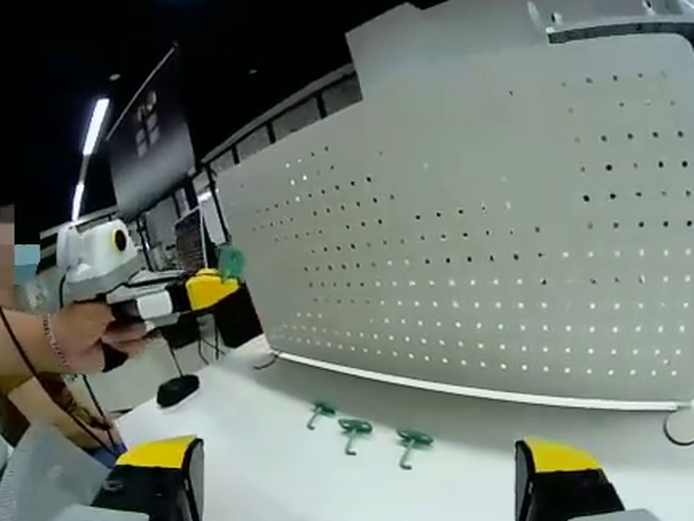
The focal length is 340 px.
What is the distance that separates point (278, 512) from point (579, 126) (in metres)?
0.464

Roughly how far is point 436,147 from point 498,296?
167 mm

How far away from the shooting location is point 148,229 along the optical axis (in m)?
3.870

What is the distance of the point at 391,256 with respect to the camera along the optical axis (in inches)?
15.94

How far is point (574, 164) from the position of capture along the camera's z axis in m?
0.242

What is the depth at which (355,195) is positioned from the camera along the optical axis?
16.06 inches

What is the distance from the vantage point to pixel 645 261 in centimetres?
21.8

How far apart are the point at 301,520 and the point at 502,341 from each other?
0.285 m

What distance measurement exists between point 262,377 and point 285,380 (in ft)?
0.182

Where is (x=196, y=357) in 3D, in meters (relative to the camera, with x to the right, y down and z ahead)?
(-1.402, 0.883, 2.847)

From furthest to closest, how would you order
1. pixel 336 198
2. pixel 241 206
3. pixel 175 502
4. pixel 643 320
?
pixel 241 206
pixel 336 198
pixel 643 320
pixel 175 502

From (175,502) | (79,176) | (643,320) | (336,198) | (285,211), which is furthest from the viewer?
(79,176)

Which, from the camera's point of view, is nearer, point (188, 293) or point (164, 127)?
point (188, 293)

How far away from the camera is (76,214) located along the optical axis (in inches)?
173.34

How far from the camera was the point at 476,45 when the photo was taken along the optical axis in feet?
7.385

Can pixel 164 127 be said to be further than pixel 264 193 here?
Yes

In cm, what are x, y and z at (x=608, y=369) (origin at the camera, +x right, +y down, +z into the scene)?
(27.2, 10.7, 26.3)

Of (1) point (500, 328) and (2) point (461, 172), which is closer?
(2) point (461, 172)

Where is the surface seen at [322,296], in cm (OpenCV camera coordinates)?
(-3.7, 5.4, 51.1)

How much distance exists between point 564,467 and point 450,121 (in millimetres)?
311

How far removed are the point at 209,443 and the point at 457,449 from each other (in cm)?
34.1

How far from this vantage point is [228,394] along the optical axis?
0.548 m

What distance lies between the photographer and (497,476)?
251mm
